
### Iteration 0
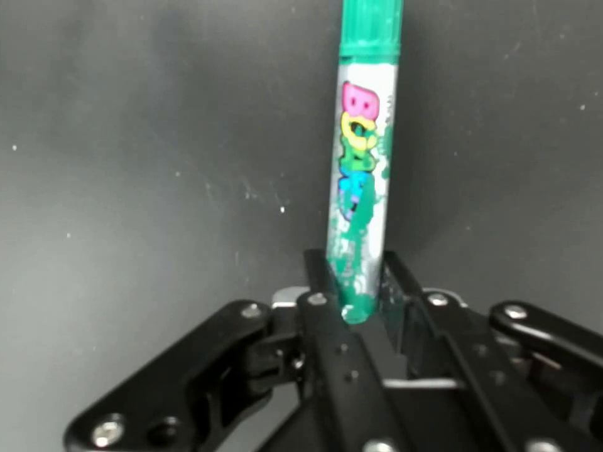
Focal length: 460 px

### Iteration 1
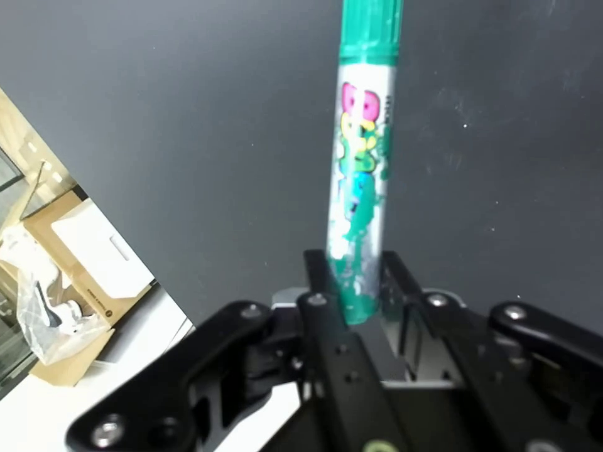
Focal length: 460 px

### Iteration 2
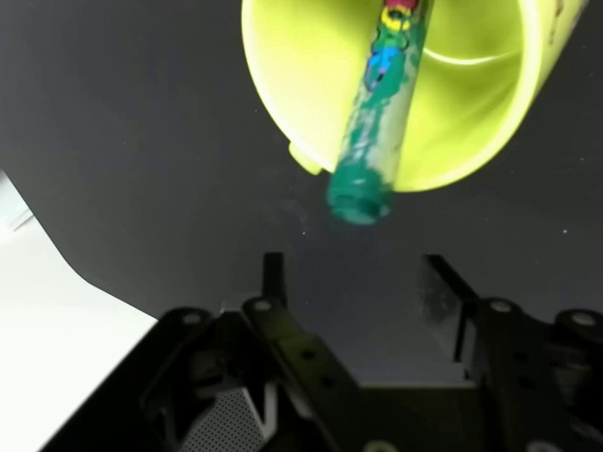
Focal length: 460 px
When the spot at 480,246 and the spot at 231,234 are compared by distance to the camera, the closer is the spot at 480,246.
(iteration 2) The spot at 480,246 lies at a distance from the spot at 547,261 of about 3.4 centimetres.
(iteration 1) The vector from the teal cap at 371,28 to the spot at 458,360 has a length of 9.7 centimetres.
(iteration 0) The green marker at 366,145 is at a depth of 14.6 centimetres.
